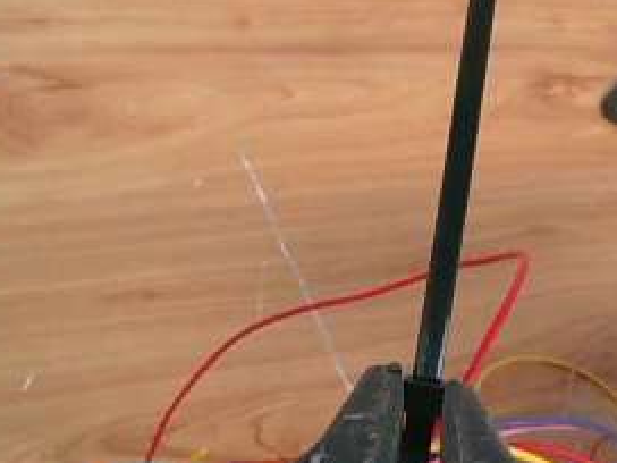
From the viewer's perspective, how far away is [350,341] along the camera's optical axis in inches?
16.15

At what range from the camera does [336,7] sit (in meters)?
0.532

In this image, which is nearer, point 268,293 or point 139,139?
point 268,293

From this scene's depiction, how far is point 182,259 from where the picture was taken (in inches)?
16.44

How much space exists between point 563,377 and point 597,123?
18.0 cm

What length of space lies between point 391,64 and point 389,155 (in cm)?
6.7

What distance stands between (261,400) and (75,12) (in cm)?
23.5

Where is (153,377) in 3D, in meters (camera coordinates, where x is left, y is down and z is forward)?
(0.065, 0.062, 0.383)

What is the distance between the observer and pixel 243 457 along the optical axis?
0.370 metres

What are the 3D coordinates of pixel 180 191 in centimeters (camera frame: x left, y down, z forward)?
(6.0, -1.8, 43.8)

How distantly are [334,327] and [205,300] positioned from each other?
2.36 inches

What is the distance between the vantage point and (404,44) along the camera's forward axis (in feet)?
1.729

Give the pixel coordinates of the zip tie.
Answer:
(466, 121)

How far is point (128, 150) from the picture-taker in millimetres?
446

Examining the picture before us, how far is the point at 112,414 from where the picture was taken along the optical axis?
1.216 feet

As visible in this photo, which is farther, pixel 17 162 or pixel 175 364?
pixel 17 162

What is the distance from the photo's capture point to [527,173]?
1.611 feet

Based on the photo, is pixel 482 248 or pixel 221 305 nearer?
pixel 221 305
